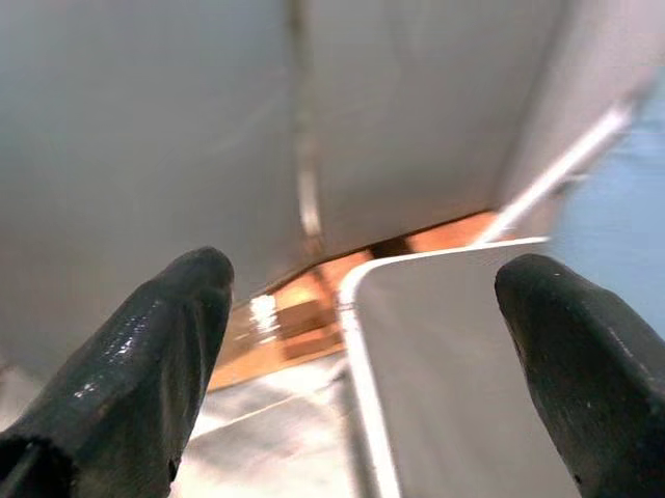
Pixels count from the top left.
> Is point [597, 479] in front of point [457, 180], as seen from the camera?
Yes
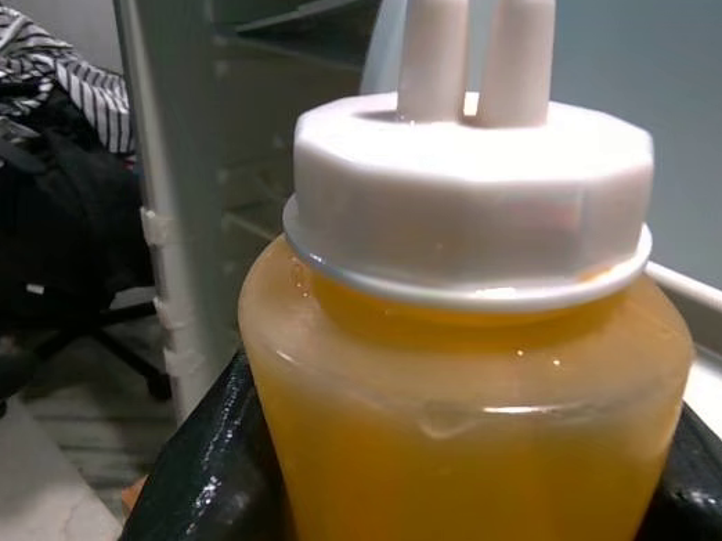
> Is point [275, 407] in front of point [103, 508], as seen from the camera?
Yes
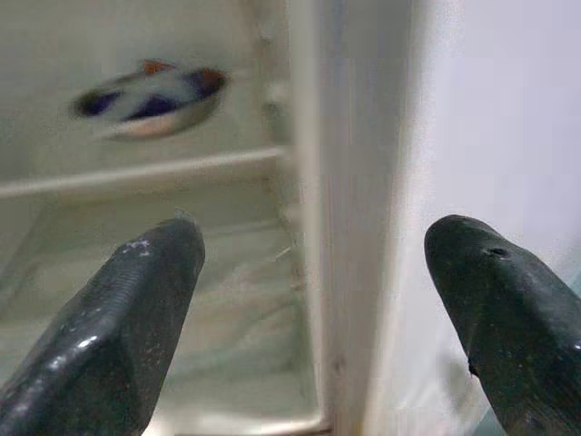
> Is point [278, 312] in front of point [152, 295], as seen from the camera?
No
